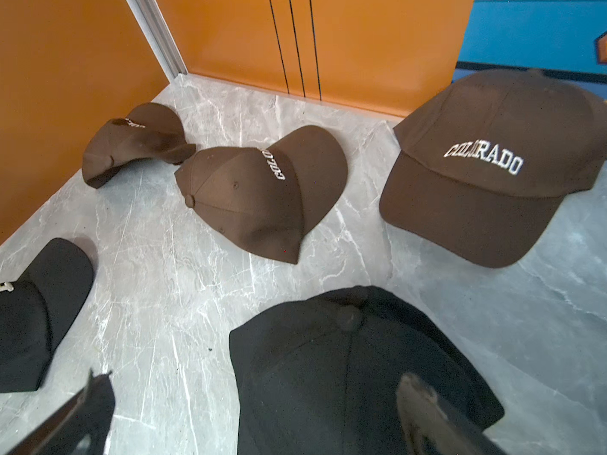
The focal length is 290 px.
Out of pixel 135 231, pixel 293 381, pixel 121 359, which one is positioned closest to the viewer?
pixel 293 381

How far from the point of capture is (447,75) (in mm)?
418

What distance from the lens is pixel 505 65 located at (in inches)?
15.00

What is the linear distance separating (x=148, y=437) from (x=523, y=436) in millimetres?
343

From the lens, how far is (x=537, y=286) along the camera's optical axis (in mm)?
325

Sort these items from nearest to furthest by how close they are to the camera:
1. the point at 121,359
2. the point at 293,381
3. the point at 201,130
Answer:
the point at 293,381 → the point at 121,359 → the point at 201,130

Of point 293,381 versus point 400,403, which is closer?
point 400,403

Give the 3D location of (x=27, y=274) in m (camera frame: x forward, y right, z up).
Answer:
(0.387, -0.438, -0.071)

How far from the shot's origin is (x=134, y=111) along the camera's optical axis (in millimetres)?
550

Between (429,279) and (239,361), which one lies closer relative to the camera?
(239,361)

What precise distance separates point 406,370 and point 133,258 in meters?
0.396

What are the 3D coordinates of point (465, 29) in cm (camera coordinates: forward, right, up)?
(37.1, 18.3, 21.4)

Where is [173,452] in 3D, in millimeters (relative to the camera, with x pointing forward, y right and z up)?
(275, -134, -215)

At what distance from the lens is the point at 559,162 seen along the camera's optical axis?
330 millimetres

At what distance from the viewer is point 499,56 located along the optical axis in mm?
377

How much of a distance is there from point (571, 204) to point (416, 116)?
189 mm

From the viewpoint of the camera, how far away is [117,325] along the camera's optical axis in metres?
0.353

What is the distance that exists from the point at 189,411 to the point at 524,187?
1.359ft

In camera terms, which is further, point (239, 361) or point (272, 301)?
point (272, 301)

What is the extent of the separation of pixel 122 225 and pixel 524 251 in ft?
1.770

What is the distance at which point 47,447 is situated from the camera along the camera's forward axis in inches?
2.26

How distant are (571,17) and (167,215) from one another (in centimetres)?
52.0

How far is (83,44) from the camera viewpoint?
511 millimetres
